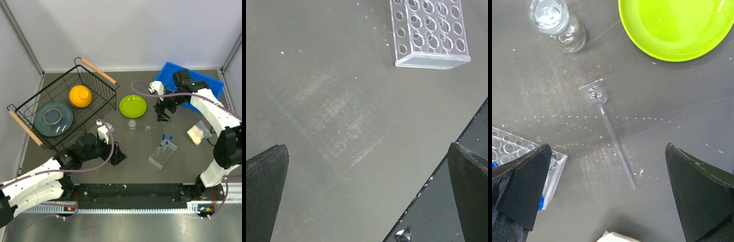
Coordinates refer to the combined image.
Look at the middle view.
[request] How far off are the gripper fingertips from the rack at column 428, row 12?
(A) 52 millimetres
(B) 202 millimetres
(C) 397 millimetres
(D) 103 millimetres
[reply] B
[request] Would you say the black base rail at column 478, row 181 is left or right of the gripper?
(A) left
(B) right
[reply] B
